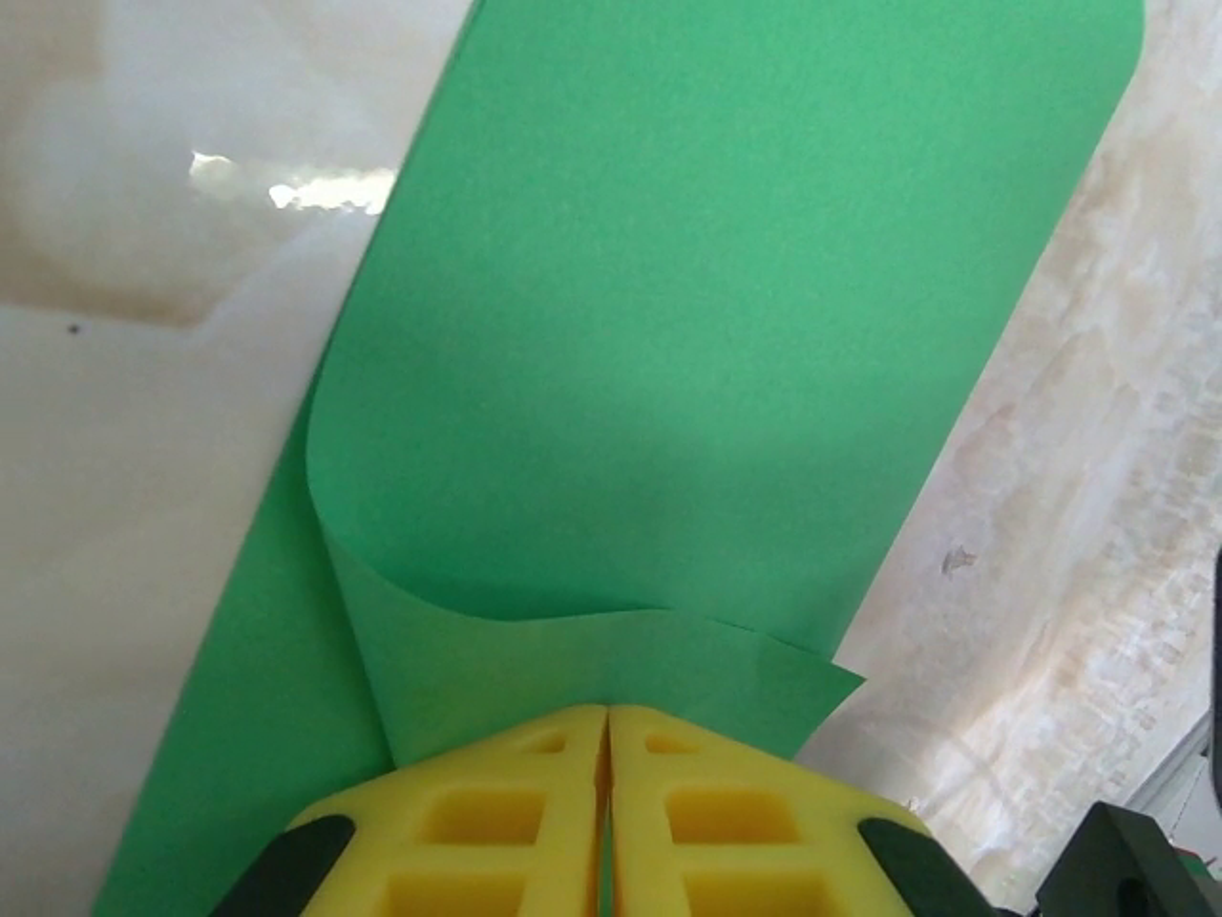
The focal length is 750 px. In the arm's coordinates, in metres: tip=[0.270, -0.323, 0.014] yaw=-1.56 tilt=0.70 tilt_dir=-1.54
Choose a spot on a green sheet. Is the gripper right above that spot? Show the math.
Green sheet: pixel (726, 325)
Spot straight below the gripper: (600, 735)
Error right in the image ≈ 0.019 m
Error up in the image ≈ 0.049 m
Image right, in the arm's axes = (cos(yaw), sin(yaw)) = (cos(-1.56), sin(-1.56)) = (0.011, -1.000)
Image up, in the arm's axes = (-sin(yaw), cos(yaw)) = (1.000, 0.011)
Move = error right × image right + error up × image up = 0.019 × (0.011, -1.000) + 0.049 × (1.000, 0.011) = (0.049, -0.018) m
Target = tip + move = (0.270, -0.323) + (0.049, -0.018) = (0.319, -0.341) m
Distance to move = √(0.049² + (-0.018)²) = 0.052 m
Lined up (within 0.02 m)? 0.052 ≥ 0.02, so no
